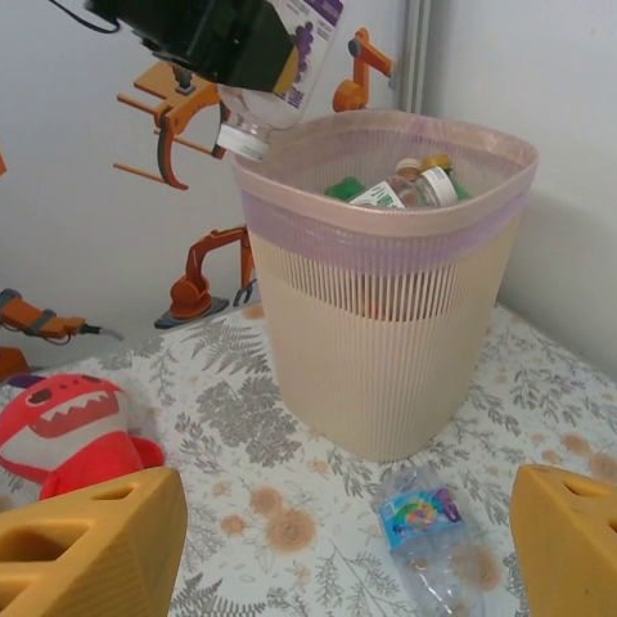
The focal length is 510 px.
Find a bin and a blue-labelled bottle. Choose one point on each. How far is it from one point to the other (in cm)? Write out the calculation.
Bin: pixel (383, 336), depth ≈ 43.6 cm
Blue-labelled bottle: pixel (426, 540), depth ≈ 42.5 cm
Difference across the image ≈ 17.5 cm
Depth difference = 43.6 - 42.5 = 1.1 cm
Distance = sqrt(difference across the image^2 + depth difference^2) = sqrt(17.5^2 + 1.1^2) = 17.5 cm
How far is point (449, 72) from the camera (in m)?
0.82
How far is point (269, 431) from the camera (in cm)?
58.0
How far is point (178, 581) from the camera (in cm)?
44.0
